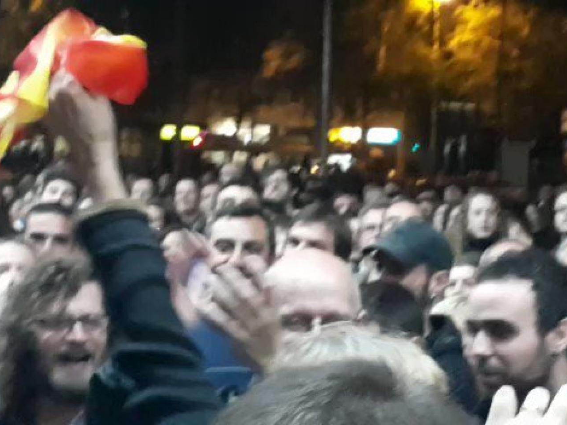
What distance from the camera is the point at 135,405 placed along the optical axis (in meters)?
2.41

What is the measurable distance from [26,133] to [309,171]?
1752 centimetres

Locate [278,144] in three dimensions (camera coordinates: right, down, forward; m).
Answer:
(-0.10, -1.36, 27.85)

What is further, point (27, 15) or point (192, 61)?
point (192, 61)

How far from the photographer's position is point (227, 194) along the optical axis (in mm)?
8550

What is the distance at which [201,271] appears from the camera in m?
4.41

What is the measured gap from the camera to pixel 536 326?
13.1 feet

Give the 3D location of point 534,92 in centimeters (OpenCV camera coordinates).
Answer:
(489, -233, 2721)

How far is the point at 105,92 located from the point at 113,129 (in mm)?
82

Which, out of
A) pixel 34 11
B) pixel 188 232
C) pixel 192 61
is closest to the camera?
pixel 188 232

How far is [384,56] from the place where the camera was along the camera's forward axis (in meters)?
26.3

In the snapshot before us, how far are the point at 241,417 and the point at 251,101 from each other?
25703 millimetres

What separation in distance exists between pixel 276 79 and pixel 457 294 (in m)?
21.1

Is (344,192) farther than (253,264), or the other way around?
(344,192)

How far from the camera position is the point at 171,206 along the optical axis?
8.38 metres

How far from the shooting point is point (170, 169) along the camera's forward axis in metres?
24.2

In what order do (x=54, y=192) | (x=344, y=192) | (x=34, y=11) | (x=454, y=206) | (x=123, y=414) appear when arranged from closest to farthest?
(x=123, y=414) < (x=54, y=192) < (x=454, y=206) < (x=344, y=192) < (x=34, y=11)

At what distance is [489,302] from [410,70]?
22.8 m

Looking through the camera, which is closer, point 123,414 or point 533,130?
point 123,414

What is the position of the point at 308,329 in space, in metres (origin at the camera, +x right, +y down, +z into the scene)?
(0.07, 0.30, 3.58)

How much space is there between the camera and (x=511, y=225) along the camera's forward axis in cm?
980

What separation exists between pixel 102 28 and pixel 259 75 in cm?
2399

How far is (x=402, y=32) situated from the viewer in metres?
26.1
